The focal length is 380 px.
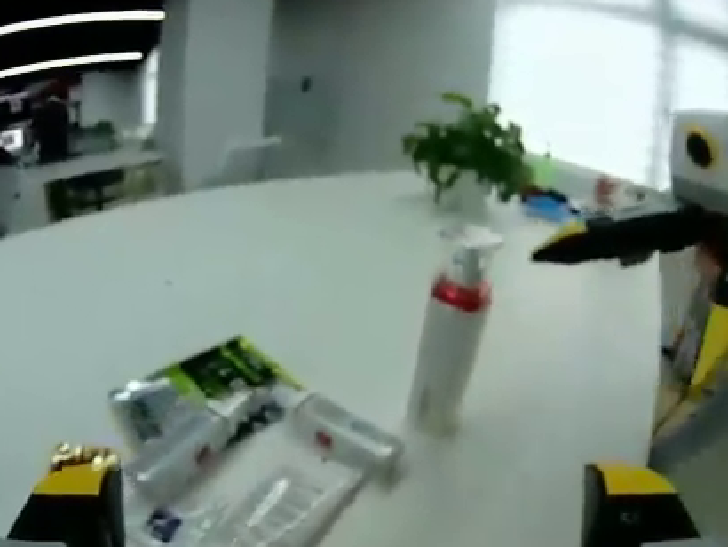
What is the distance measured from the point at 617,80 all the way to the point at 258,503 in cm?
262.2

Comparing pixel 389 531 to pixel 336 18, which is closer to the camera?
pixel 389 531

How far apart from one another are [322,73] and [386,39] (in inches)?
28.73

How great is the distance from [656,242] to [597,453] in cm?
19.4

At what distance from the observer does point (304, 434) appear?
27.4 centimetres

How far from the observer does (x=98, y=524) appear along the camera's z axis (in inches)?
2.34

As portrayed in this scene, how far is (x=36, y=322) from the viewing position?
36.3cm

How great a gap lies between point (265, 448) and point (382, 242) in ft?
1.749

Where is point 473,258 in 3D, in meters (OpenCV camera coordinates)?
(0.070, -0.010, 0.237)

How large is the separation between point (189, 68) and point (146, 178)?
3.614 ft

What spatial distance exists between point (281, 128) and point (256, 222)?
3207mm

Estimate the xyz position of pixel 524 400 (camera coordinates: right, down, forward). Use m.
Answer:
(0.162, 0.124, 0.340)

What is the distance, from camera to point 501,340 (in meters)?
0.445

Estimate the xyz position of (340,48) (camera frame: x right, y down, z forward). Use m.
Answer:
(-0.200, -2.004, 2.954)

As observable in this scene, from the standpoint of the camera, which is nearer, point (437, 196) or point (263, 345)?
point (263, 345)

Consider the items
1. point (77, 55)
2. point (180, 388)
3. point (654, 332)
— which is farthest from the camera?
point (77, 55)

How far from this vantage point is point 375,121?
9.662 feet

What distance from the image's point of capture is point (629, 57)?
64.08 inches

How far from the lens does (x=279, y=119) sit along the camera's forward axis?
11.837 feet

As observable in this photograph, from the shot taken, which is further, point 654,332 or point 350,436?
point 654,332

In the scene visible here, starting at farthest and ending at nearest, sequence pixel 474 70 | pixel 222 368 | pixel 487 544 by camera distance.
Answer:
pixel 474 70 → pixel 222 368 → pixel 487 544

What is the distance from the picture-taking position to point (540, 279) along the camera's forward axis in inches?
25.69

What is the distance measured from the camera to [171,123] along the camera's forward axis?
2.528m
